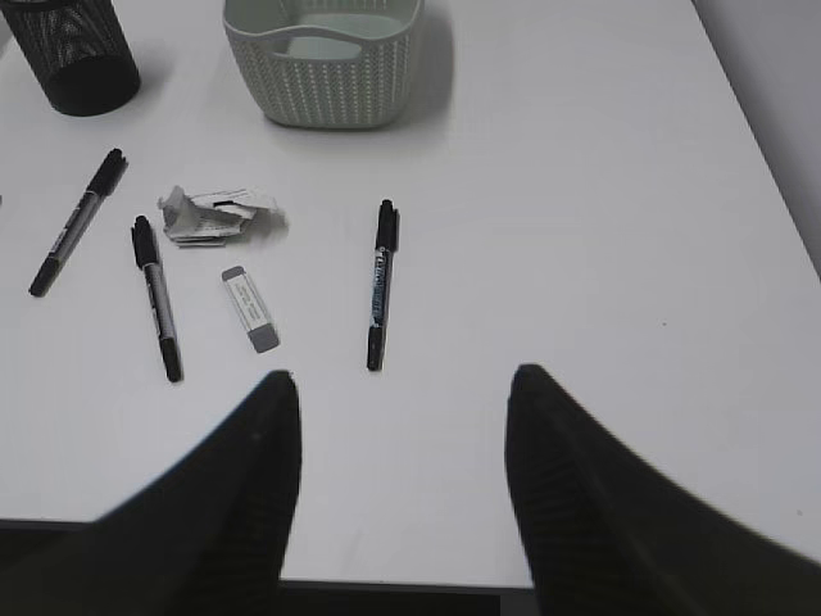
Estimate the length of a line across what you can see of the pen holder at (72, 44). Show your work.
Physical size: about 7.4 cm
Edges: (31, 65), (121, 29)
Size in pixels = sqrt((121 - 31)^2 + (65 - 29)^2) = 97 px
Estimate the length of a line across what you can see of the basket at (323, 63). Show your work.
Physical size: about 13.2 cm
Edges: (239, 64), (416, 64)
Size in pixels = 416 - 239 = 177 px
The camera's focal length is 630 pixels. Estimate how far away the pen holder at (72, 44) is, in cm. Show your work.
Distance from the camera = focal length * physical size / size in pixels = 630 * 7.4 / 97 = 48.1 cm
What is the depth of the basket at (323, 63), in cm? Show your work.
Distance from the camera = focal length * physical size / size in pixels = 630 * 13.2 / 177 = 47.0 cm
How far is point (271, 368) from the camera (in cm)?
38.1
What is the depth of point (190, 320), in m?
0.402
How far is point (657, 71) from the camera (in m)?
0.566
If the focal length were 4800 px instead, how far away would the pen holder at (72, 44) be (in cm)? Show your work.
Distance from the camera = focal length * physical size / size in pixels = 4800 * 7.4 / 97 = 366.2 cm
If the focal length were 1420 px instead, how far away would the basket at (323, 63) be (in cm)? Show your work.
Distance from the camera = focal length * physical size / size in pixels = 1420 * 13.2 / 177 = 105.9 cm
